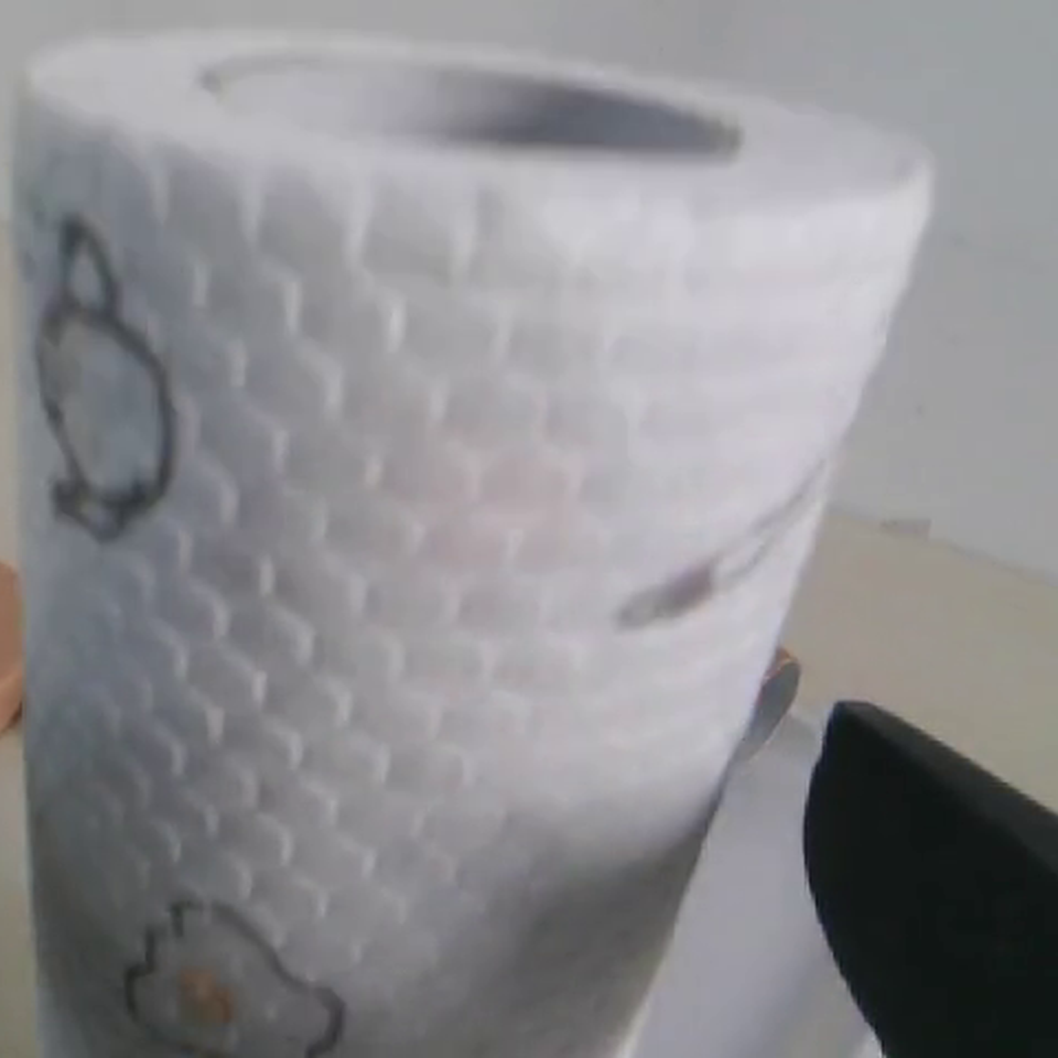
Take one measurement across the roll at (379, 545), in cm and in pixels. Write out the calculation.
Real size ≈ 6.9 cm
Edges: (23, 545), (810, 545)
Size in the image = 810 - 23 = 787 px
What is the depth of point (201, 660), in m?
0.09
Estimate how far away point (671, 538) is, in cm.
7.8
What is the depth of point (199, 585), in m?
0.08
